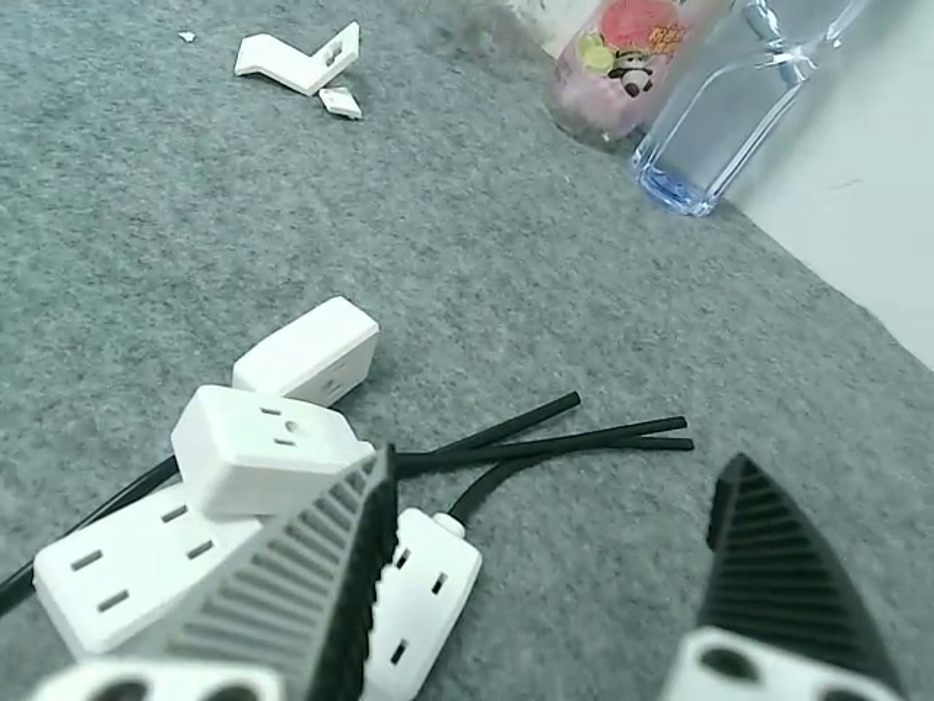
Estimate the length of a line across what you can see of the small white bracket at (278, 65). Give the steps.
Physical span ≈ 5.1 cm
Edge pixels: (234, 71), (358, 55)
Span in pixels = sqrt((358 - 234)^2 + (71 - 55)^2) = 125 px
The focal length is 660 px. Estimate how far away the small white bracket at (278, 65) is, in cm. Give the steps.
Distance = focal length * physical span / span in pixels = 660 * 5.1 / 125 = 26.9 cm
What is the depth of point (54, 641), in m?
0.140
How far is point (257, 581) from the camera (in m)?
0.090
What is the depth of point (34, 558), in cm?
14.3
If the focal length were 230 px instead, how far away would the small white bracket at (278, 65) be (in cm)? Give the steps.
Distance = focal length * physical span / span in pixels = 230 * 5.1 / 125 = 9.4 cm
